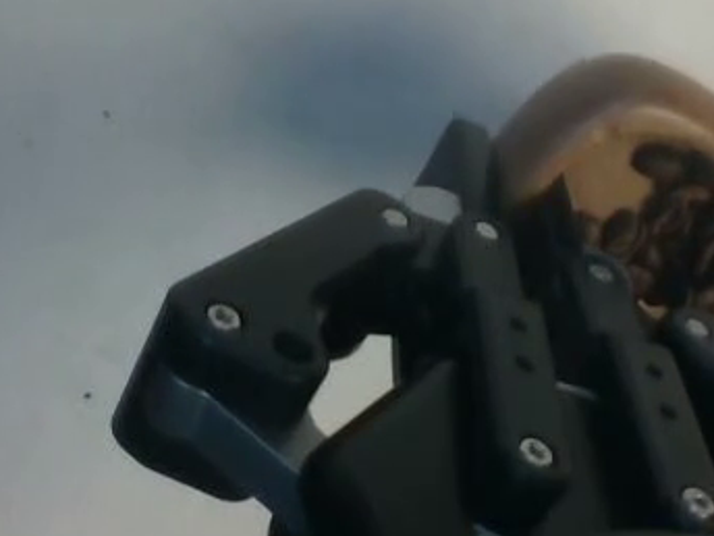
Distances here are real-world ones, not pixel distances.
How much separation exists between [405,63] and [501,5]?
0.088 feet

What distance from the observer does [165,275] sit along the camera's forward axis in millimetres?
347

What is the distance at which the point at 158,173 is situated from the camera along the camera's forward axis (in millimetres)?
329

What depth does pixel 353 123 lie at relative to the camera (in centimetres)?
32.9

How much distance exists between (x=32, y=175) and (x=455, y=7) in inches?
4.50

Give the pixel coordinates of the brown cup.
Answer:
(683, 227)

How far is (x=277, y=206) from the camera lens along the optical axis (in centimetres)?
34.0

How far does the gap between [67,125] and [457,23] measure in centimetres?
10.0

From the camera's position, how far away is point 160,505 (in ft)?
1.299

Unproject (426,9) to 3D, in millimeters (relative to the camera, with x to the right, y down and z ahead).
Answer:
(17, -63, 315)

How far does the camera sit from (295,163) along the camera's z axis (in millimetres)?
333

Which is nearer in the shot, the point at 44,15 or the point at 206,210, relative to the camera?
the point at 44,15

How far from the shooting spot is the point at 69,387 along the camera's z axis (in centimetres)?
36.4

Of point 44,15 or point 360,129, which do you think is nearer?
point 44,15

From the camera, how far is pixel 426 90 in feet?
1.073

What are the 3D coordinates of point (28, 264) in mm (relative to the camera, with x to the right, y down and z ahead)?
(-88, -1, 339)

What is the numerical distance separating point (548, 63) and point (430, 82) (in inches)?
1.20

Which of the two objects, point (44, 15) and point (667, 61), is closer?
point (44, 15)
